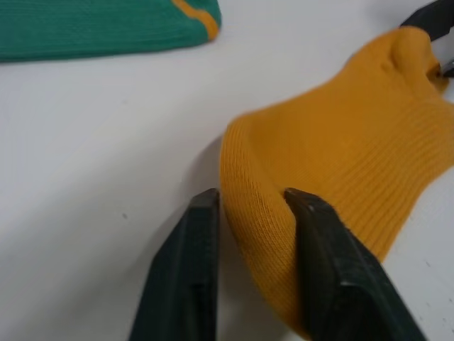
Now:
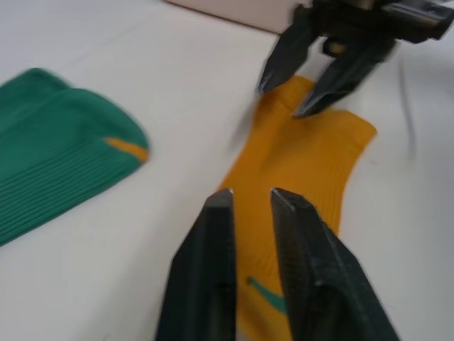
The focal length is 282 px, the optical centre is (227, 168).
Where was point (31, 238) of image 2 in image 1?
[58, 69]
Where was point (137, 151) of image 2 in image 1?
[208, 22]
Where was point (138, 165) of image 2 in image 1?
[204, 39]
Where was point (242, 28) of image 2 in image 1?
out of view
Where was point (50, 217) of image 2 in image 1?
[86, 54]
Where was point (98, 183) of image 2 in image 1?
[153, 39]
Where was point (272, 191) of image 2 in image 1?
on the gripper
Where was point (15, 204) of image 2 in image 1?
[48, 20]
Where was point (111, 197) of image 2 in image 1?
[163, 62]
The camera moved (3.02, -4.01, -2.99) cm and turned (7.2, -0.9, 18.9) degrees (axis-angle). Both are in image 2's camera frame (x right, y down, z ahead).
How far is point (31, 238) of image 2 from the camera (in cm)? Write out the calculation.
Match in image 1: (58, 69)
Lens distortion: small
With the camera's turn undone = (58, 69) rotated by (-7.2, 0.9, -18.9) degrees = (51, 164)
Parallax in y = 164 - 238 = -74 px
Pixels from centre = 164 - 168 = -4 px
Depth = (focal length * move down - pixels from centre * move ahead) / parallax = (282 * (-4.01) - (-4) * (-2.99)) / (-74) = (-1130.82 - 11.96) / (-74) = -1142.78 / (-74) = 15.4 cm
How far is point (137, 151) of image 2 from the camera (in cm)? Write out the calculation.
Match in image 1: (208, 22)
Lens distortion: small
With the camera's turn undone = (208, 22) rotated by (-7.2, 0.9, -18.9) degrees = (175, 76)
Parallax in y = 76 - 151 = -75 px
Pixels from centre = 76 - 168 = -92 px
Depth = (focal length * move down - pixels from centre * move ahead) / parallax = (282 * (-4.01) - (-92) * (-2.99)) / (-75) = (-1130.82 - 275.08) / (-75) = -1405.9 / (-75) = 18.7 cm
